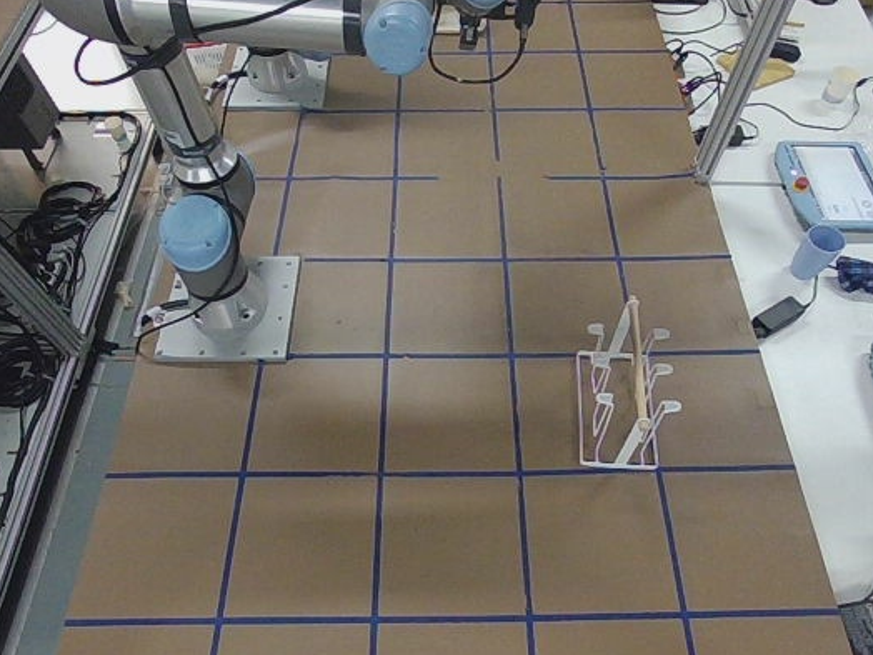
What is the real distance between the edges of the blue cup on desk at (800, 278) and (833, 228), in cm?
12.1
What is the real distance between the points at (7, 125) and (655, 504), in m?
2.51
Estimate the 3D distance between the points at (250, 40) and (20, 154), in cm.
224.4
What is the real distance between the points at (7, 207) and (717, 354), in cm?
249.6
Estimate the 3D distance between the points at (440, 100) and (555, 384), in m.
0.86
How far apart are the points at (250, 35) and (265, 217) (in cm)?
66.2
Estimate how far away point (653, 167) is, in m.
1.43
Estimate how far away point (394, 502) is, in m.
1.03
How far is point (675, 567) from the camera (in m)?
0.98
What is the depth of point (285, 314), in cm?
121.7
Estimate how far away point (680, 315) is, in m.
1.22
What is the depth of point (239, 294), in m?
1.14
